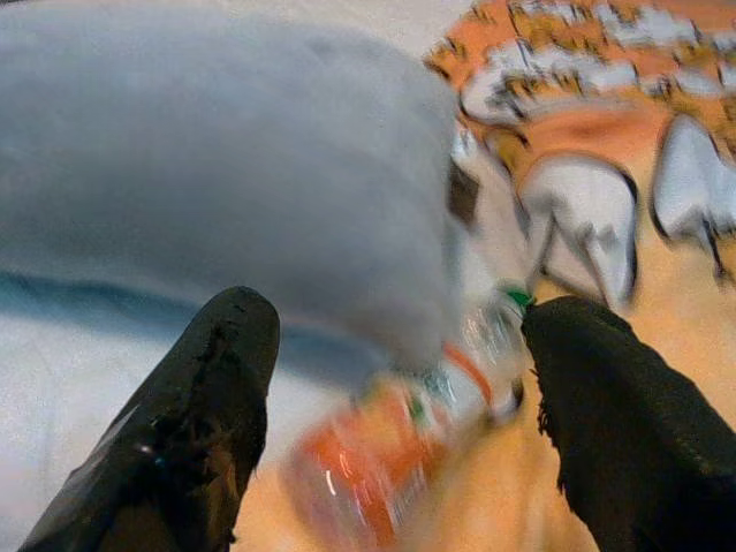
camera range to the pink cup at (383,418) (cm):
Not in this picture
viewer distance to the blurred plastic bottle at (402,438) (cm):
20
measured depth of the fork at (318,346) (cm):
Fork not found
